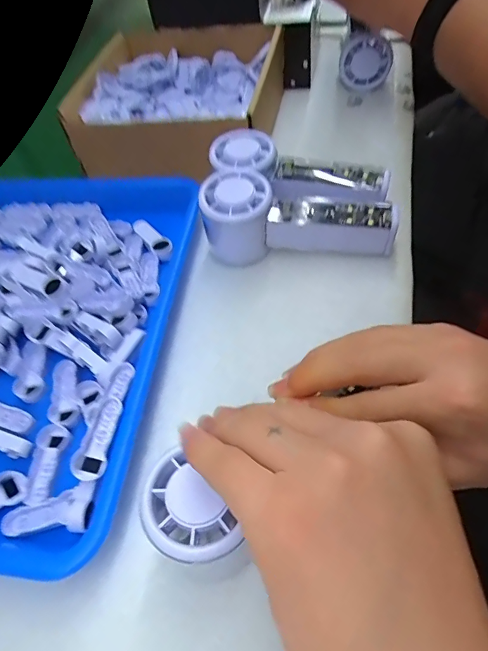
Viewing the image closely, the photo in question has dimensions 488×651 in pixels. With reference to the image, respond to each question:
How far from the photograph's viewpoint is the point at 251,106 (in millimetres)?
388

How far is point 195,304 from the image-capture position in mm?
351

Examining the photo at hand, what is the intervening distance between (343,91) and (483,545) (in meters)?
0.500

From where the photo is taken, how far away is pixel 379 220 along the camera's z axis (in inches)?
13.43

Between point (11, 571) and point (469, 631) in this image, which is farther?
point (11, 571)

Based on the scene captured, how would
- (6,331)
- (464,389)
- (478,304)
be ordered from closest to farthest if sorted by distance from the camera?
1. (464,389)
2. (6,331)
3. (478,304)

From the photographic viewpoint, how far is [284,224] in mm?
355

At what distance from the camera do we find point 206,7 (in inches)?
19.47

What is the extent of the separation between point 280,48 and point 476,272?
1.220 ft

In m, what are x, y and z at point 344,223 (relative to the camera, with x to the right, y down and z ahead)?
(0.078, -0.079, 0.344)

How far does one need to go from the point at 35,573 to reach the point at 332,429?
0.601 ft

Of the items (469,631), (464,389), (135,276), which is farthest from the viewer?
(135,276)

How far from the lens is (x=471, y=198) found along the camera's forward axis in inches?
20.27

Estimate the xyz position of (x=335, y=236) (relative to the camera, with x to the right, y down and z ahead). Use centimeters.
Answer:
(7.3, -7.1, 35.2)

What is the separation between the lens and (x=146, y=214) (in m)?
0.425

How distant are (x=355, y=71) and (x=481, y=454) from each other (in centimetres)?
46.3

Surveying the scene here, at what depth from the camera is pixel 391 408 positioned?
209mm

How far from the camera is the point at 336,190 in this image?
37.7 cm

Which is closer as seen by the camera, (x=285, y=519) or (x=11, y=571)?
(x=285, y=519)

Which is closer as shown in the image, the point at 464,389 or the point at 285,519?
the point at 285,519

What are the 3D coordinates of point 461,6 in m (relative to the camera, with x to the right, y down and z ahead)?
(0.174, -0.255, 0.352)

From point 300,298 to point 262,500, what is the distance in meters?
0.222

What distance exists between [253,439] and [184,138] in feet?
1.079
